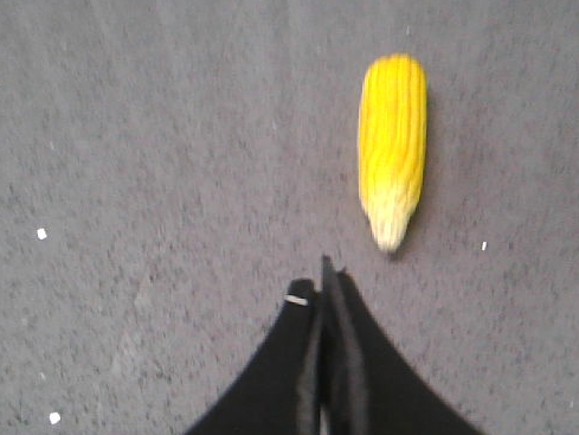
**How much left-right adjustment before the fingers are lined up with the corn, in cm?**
Maybe 5.1 centimetres to the right.

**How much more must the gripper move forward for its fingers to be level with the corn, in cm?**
30.9 centimetres along the approach axis.

